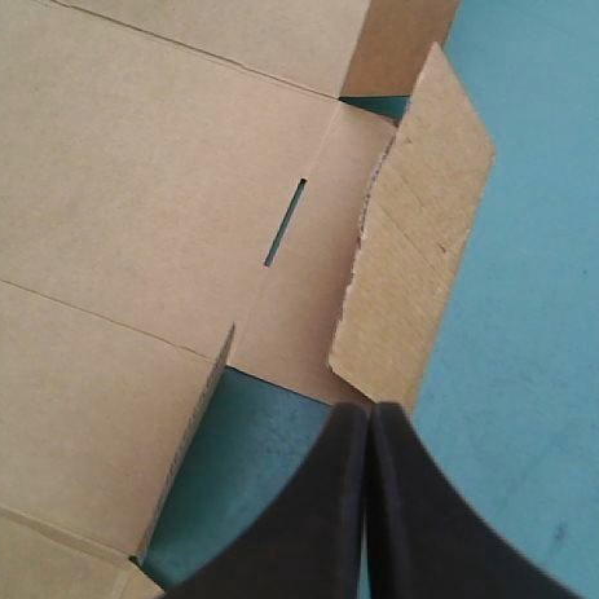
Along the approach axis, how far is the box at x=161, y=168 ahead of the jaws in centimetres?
27.5
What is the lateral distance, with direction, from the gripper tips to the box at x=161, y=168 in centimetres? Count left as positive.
11.9
